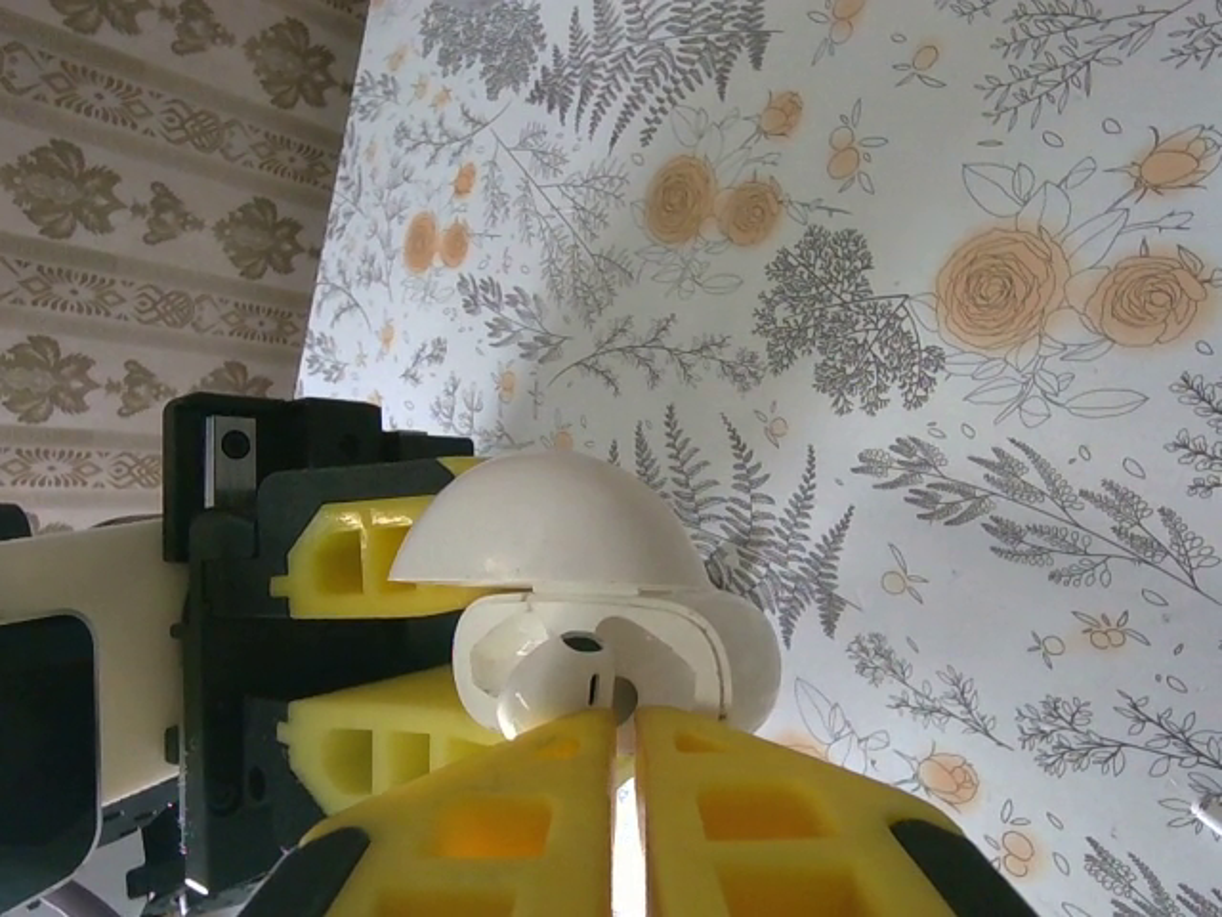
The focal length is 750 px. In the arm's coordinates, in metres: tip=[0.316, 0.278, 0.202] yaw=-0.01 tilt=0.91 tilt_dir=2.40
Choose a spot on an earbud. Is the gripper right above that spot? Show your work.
Earbud: pixel (566, 677)
Where the gripper would land: (1044, 619)
Error right in the image ≈ -0.001 m
Error up in the image ≈ 0.009 m (as if seen from straight overhead; perspective puts the point's pixel below the landing spot)
Image right, in the arm's axes = (cos(yaw), sin(yaw)) = (cos(-0.01), sin(-0.01)) = (1.000, -0.010)
Image up, in the arm's axes = (-sin(yaw), cos(yaw)) = (0.010, 1.000)
Move = error right · image right + error up · image up = -0.001 · (1.000, -0.010) + 0.009 · (0.010, 1.000) = (-0.001, 0.009) m
Goal = tip + move = (0.316, 0.278) + (-0.001, 0.009) = (0.315, 0.287) m
Distance to move = √((-0.001)² + 0.009²) = 0.009 m
Lined up (within 0.02 m)? 0.009 < 0.02, so yes
